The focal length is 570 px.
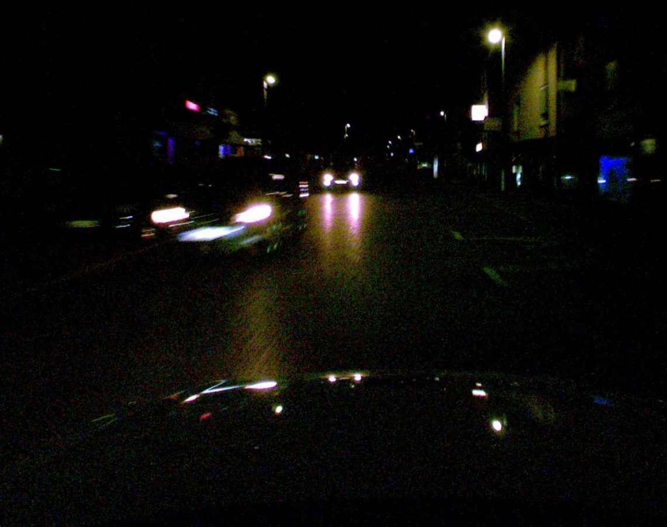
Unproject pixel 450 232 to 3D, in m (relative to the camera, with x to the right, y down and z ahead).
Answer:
(2.45, -0.61, 11.78)

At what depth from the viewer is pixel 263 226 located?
938 centimetres

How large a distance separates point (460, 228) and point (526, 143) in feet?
40.8

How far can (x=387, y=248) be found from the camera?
9.95m

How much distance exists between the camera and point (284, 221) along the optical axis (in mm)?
10119

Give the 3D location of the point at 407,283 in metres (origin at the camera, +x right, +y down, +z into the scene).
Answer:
(0.92, 0.25, 7.17)

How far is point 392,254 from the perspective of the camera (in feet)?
30.6

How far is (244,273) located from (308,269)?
897 millimetres

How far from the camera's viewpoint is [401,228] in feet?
41.5

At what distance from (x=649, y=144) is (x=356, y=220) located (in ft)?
24.2

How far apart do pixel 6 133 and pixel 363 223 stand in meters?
12.7

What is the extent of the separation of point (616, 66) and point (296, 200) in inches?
394

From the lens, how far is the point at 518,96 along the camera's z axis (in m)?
23.9

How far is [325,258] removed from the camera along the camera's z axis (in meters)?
9.16

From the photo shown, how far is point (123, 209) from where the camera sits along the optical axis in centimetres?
1059

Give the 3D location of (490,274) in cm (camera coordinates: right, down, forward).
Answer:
(208, 15, 756)

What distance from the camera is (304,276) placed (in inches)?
310
